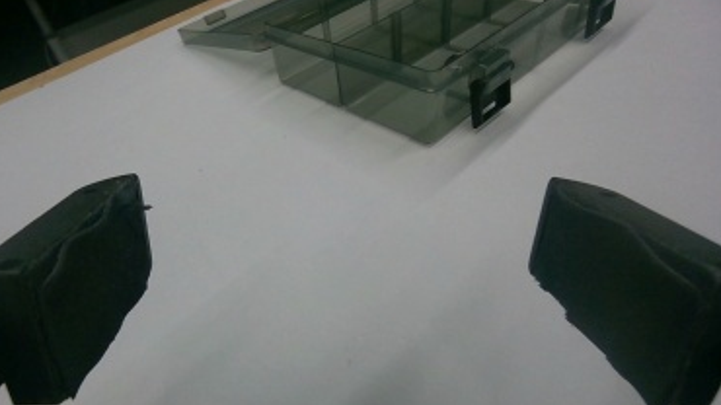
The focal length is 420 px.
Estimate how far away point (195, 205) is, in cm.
21.1
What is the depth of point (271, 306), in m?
0.160
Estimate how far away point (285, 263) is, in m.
0.174
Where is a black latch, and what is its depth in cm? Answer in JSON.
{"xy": [492, 71], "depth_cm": 20.1}
